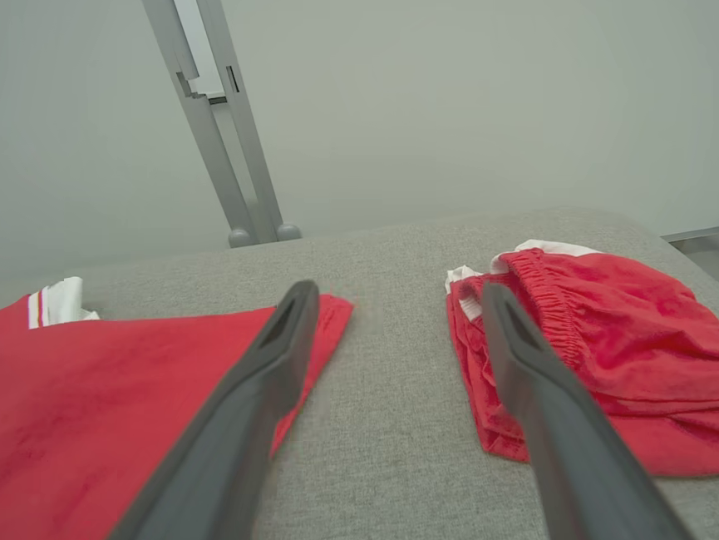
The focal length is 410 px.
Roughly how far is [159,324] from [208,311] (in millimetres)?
45

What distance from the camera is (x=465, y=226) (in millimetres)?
420

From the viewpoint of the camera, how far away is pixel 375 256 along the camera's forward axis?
1.265 feet

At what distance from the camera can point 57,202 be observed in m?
0.694

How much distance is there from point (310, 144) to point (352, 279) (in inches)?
14.57

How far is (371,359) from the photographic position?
276mm

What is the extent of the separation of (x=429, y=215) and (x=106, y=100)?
0.538 m

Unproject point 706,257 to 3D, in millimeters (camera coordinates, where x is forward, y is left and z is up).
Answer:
(877, -793, 28)

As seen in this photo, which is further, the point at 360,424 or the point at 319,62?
the point at 319,62

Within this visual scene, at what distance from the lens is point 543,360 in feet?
0.259

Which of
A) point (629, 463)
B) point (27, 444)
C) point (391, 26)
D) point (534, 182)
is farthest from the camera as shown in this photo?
point (534, 182)

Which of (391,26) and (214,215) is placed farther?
(214,215)

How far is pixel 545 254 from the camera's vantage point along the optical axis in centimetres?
27.9

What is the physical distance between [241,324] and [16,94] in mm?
585

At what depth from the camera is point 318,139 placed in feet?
2.133

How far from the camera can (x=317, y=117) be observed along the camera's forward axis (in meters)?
0.630

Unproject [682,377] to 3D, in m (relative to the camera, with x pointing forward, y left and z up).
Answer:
(0.196, -0.164, -0.055)
